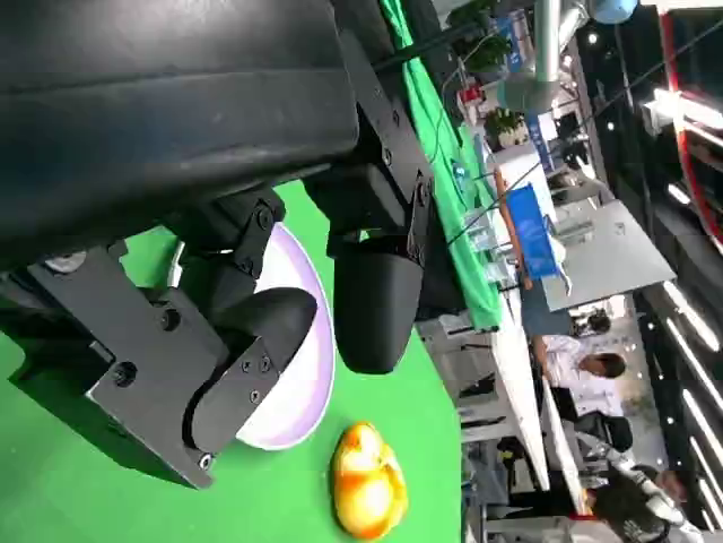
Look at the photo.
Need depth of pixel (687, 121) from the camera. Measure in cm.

461

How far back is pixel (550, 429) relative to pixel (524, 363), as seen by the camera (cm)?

65

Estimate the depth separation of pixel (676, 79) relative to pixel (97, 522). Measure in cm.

438

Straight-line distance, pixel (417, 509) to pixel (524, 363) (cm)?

123

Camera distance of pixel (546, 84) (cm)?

137

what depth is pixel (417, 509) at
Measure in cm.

54

